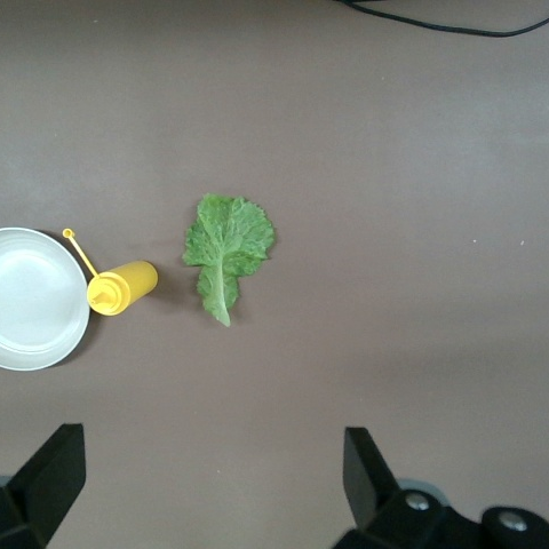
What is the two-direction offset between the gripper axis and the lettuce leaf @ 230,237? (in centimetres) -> 0.8cm to the left, 6.2cm up
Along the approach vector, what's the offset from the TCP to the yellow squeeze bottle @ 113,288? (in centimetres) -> 30.4cm
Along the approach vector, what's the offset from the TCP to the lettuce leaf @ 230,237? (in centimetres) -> 43.3cm
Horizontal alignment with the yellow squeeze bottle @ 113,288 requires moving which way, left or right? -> left
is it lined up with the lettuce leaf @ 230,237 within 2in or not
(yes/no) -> no
